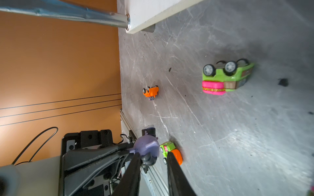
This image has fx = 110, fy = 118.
> How far must the fingertips go to be at the orange car at x=151, y=91? Round it.
Roughly 19 cm.
